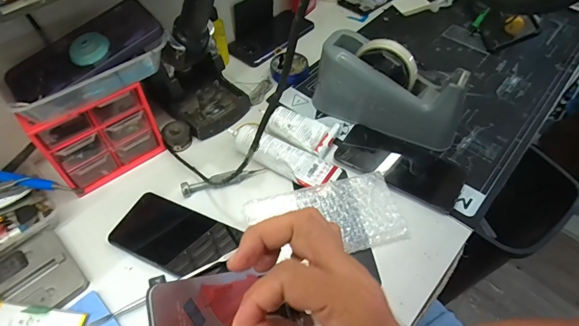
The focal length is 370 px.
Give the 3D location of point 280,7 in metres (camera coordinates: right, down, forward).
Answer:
(-0.017, -0.296, 0.701)

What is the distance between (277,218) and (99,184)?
34.2 cm

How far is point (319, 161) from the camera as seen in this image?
18.64 inches

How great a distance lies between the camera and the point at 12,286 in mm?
376

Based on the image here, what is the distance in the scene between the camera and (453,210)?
445 millimetres

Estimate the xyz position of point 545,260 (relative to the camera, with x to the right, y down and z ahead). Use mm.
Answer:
(866, 331, 1242)

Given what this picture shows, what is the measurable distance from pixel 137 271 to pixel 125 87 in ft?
0.668

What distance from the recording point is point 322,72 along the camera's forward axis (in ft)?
1.687

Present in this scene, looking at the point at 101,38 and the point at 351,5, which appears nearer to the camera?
the point at 101,38

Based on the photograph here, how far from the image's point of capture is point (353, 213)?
0.430 metres

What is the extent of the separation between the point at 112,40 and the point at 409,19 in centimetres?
52.6

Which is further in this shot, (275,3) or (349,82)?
(275,3)

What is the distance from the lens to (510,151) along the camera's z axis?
19.99 inches

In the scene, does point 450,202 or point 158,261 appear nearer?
point 158,261

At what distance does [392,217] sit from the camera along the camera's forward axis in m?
0.430

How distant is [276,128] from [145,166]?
18.3cm

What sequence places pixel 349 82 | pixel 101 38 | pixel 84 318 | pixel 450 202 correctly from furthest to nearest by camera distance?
pixel 349 82 → pixel 450 202 → pixel 101 38 → pixel 84 318

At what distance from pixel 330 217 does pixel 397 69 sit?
0.680 feet

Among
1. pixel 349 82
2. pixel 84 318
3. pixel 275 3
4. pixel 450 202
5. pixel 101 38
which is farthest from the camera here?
pixel 275 3

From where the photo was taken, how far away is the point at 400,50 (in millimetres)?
456

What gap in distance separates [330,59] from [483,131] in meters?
0.248

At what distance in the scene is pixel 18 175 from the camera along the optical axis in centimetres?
43.5

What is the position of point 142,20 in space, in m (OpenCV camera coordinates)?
(-0.170, -0.165, 0.423)
